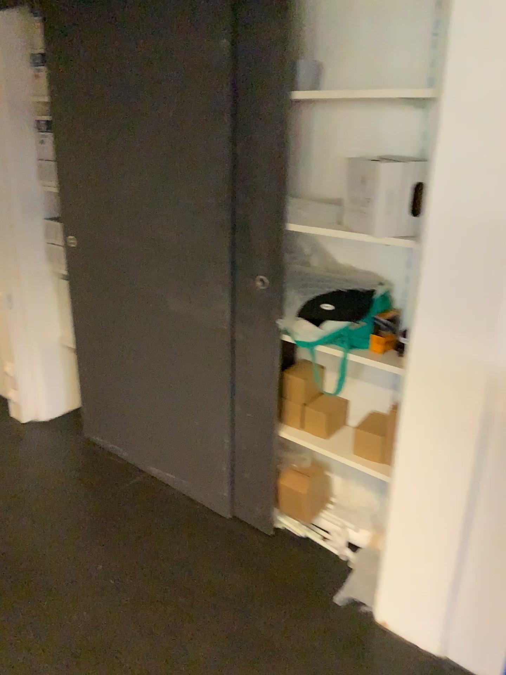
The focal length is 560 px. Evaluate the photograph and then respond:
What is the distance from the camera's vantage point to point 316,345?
76.8 inches

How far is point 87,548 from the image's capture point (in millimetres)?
2182

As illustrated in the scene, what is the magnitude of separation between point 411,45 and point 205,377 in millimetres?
1341

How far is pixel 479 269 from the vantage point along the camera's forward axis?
1363 millimetres

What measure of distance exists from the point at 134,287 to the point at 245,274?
0.61m

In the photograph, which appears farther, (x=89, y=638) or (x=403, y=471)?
(x=89, y=638)

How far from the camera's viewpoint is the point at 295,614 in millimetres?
1911

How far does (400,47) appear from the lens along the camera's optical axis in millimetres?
1700

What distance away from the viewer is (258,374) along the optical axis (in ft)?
6.84

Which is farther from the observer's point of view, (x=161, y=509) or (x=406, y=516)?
(x=161, y=509)

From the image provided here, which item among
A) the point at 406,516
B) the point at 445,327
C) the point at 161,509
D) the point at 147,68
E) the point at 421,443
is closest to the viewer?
the point at 445,327

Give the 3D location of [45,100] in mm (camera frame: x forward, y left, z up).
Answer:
(2607, 962, 1067)

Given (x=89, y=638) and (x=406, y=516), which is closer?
(x=406, y=516)

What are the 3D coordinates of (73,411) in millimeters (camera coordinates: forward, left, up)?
(3217, 1021, -465)

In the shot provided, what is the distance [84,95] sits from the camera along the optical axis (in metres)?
2.24

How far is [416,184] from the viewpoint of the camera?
1700mm

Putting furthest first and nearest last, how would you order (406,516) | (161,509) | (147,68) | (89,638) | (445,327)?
(161,509) → (147,68) → (89,638) → (406,516) → (445,327)

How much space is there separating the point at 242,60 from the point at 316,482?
1.54 metres

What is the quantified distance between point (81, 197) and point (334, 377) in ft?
4.40

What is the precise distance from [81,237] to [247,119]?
107 cm

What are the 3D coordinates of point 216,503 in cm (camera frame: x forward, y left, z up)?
(239, 15, -74)

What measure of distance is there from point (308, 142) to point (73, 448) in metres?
1.88

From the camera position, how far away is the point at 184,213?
2053 millimetres
